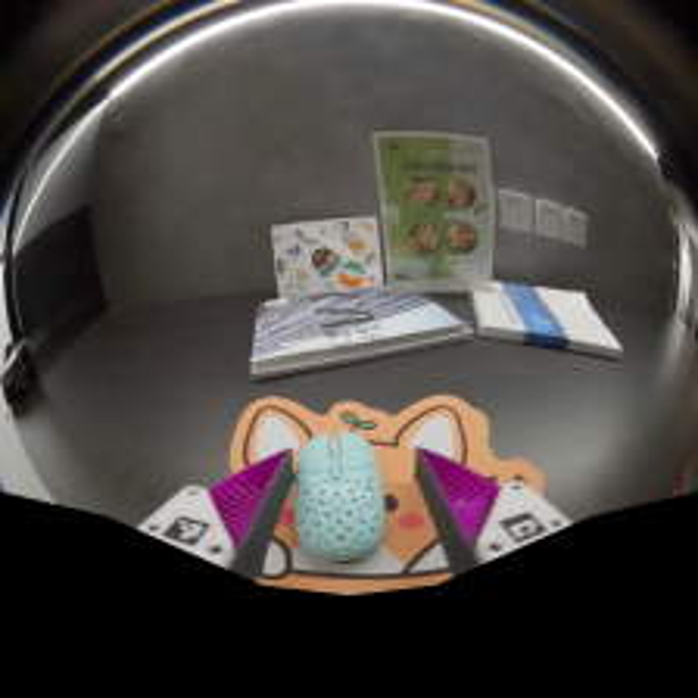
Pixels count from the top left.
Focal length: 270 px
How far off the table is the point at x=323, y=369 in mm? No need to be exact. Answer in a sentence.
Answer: Its height is 0 millimeters.
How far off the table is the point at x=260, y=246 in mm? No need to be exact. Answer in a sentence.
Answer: It's 105 millimeters up.
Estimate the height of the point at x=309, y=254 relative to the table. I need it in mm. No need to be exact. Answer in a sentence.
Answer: It's 85 millimeters up.
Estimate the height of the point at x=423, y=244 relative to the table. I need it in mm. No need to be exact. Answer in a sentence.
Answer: It's 106 millimeters up.
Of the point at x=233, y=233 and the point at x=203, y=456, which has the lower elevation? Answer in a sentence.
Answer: The point at x=203, y=456 is lower.
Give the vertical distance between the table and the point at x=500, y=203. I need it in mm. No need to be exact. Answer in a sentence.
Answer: Its height is 202 millimeters.
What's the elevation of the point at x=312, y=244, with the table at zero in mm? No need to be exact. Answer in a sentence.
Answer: It's 105 millimeters up.
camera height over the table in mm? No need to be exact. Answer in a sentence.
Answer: It's 193 millimeters up.
